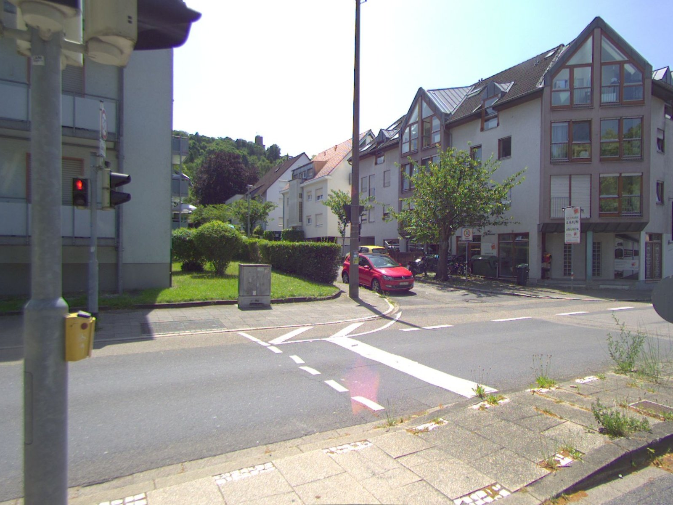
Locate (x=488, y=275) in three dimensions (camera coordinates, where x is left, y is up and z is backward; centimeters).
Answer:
(-833, -120, -2217)

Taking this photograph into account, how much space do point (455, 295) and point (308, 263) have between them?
5847mm

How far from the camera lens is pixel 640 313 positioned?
37.8 feet

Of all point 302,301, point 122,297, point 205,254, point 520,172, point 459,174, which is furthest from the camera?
point 520,172

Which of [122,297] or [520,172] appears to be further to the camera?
[520,172]

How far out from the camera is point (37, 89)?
6.14ft

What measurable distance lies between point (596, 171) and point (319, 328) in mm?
19108

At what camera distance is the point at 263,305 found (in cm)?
1182

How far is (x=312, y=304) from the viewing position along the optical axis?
12231 millimetres

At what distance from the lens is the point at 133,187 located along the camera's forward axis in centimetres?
1300

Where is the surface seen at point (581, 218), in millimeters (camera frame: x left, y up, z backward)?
(-12867, 1706, -21056)

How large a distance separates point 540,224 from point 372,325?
16.6 metres

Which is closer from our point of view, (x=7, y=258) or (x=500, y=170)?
(x=7, y=258)

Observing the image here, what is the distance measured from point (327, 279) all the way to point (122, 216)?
289 inches

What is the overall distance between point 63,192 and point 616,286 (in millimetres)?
23943

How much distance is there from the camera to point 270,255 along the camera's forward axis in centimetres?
2083

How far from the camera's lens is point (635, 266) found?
70.2 ft

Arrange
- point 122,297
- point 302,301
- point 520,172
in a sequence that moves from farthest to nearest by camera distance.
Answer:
point 520,172 → point 302,301 → point 122,297

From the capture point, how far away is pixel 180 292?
38.9ft

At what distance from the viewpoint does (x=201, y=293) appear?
1189 centimetres

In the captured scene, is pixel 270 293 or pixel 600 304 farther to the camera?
pixel 600 304

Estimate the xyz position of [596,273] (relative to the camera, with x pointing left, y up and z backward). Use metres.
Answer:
(-14.72, -1.15, -22.66)

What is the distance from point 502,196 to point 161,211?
670 inches
